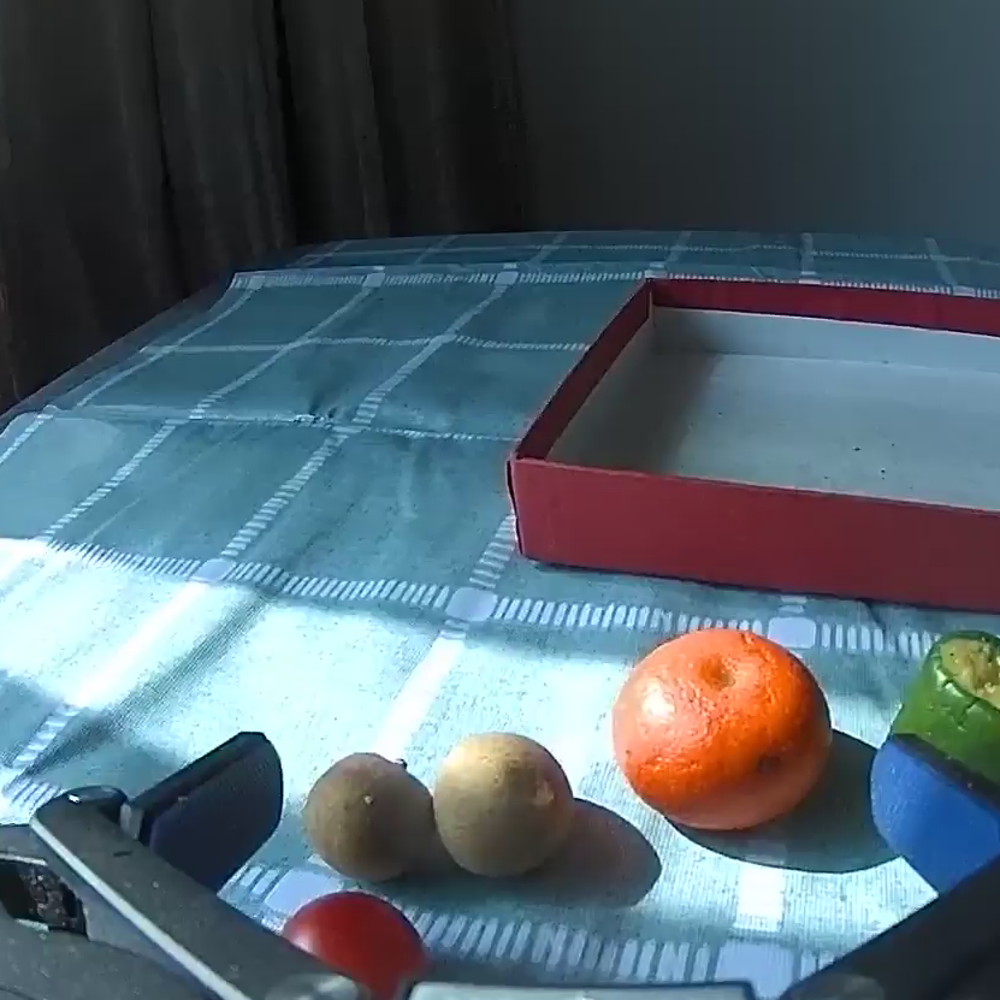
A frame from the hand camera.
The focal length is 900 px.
> If something were placed exactly halfway between the cut green fruit at (978,700) and the tangerine at (719,727), would it appear to the right of the cut green fruit at (978,700)?
A: no B: yes
A
> If the screen darkens row by row starting at the bottom, which of the cut green fruit at (978,700) or the red cherry tomato at (358,934) goes dark first?
A: the red cherry tomato B: the cut green fruit
A
> A person facing toward the camera: which side of the red cherry tomato at (358,934) is the tangerine at (719,727) on for them, left or right?
A: right B: left
B
> To slide the cut green fruit at (978,700) away from the centre of the photo, which side of it should I push, right or left?
A: left B: right
A
> Suppose a fan blew on the shallow red box at (758,433) from the side that faces away from the centre of the picture. Which way would it get pushed, right or left?
A: right B: left
B
> Suppose the image is mirrored so that its left and right trade places. Is the shallow red box at (758,433) then on the right or left side?
A: left B: right
A
